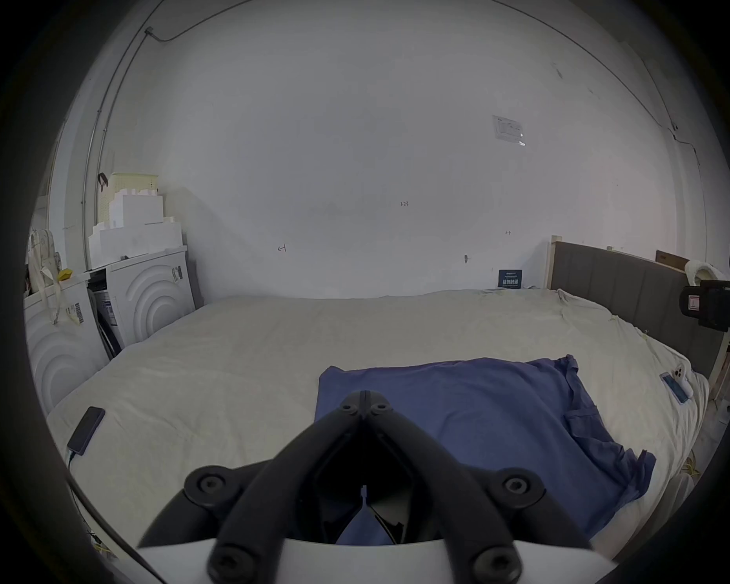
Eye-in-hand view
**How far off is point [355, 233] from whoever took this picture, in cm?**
109.9 cm.

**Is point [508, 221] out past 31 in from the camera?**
Yes.

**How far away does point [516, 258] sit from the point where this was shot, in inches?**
43.9 in.

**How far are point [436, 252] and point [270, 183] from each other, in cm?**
95.5 cm.

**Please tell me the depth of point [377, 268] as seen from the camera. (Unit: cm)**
114.3 cm.

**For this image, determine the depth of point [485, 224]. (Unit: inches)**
42.2 in.

